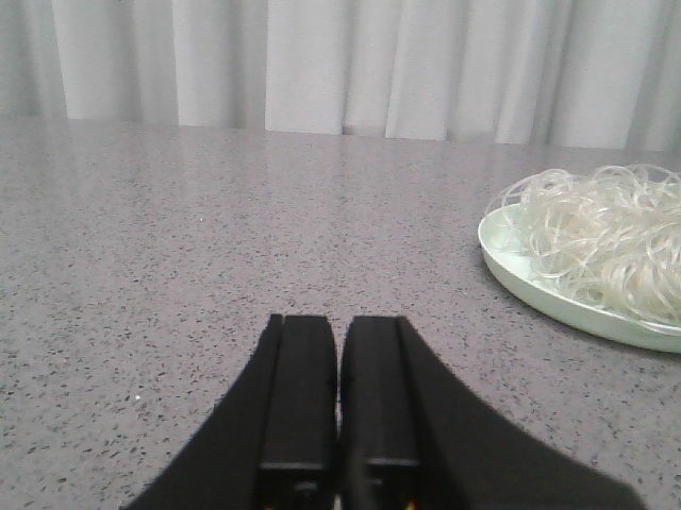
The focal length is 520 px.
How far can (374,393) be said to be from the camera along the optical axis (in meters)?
0.089

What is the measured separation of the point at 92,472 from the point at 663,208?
30.5 centimetres

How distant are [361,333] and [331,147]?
1.824 feet

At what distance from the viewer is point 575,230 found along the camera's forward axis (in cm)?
31.3

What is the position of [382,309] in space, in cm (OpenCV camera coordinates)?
(2.3, 4.5, 29.8)

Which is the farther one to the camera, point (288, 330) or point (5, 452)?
point (5, 452)

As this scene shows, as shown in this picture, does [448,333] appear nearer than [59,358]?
No

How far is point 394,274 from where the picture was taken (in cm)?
33.9

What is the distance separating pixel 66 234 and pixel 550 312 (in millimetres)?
326

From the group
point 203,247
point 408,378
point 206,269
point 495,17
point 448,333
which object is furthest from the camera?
point 495,17

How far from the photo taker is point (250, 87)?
708 millimetres

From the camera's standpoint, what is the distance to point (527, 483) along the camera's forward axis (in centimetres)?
6.1

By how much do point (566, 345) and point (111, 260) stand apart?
0.277 meters

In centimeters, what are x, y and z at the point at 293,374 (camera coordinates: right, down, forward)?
(-0.8, 2.5, 9.1)

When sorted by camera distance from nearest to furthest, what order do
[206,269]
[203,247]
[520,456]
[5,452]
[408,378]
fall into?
[520,456]
[408,378]
[5,452]
[206,269]
[203,247]

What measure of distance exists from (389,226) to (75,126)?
0.492m

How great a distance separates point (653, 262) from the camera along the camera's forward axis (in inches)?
10.33

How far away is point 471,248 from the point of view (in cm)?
38.3

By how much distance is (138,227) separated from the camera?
39.0 cm

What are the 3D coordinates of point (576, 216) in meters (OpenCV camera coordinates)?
(0.142, -0.009, 0.318)

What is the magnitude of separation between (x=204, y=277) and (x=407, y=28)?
45.0cm

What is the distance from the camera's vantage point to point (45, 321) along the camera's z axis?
0.274m

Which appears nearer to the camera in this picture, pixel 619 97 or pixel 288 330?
pixel 288 330
